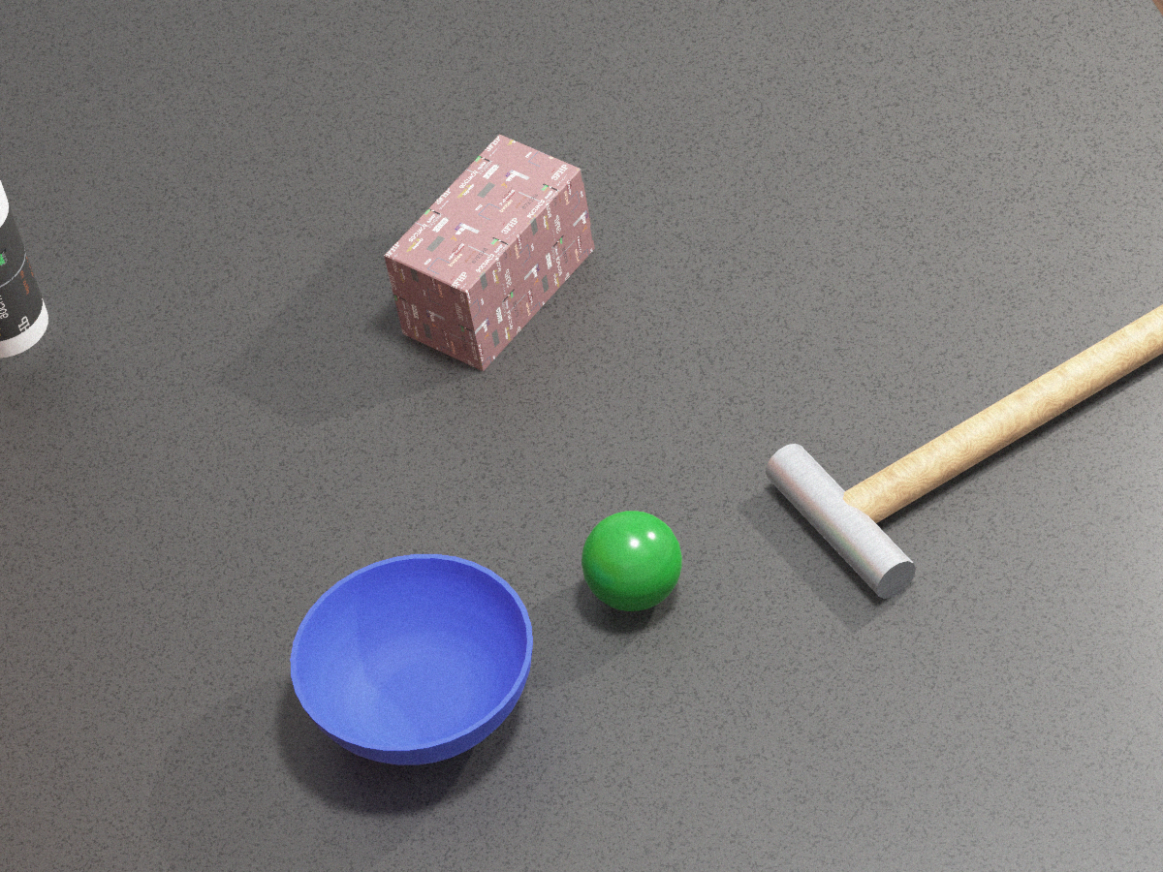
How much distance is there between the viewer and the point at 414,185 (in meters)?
2.192

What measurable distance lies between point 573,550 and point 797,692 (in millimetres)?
168

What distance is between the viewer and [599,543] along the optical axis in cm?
191.6

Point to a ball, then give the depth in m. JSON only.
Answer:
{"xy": [631, 561], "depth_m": 1.906}

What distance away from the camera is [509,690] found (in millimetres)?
1899

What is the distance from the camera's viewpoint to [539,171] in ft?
6.838

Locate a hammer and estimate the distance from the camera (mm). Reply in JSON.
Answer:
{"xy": [948, 455], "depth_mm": 1963}

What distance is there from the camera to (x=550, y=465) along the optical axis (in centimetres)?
202.5

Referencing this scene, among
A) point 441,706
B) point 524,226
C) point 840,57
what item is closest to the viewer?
point 441,706

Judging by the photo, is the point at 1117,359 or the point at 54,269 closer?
the point at 1117,359

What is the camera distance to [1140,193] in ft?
6.922

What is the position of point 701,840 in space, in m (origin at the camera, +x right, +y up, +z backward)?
(0.064, -0.217, -1.841)

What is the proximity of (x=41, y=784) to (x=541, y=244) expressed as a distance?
17.59 inches

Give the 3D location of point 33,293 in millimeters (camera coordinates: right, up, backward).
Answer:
(-340, 89, -2124)

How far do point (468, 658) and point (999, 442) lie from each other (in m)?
0.331

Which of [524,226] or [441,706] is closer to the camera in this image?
[441,706]

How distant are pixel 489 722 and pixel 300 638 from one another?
4.91 inches

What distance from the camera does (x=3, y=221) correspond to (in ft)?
6.792

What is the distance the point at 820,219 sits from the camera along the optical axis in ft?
6.984
